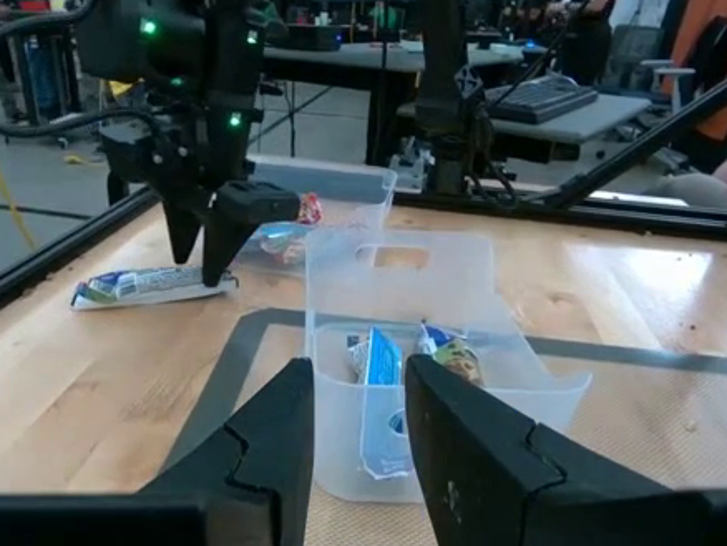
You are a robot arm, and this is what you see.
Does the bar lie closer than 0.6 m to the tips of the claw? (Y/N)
Y.

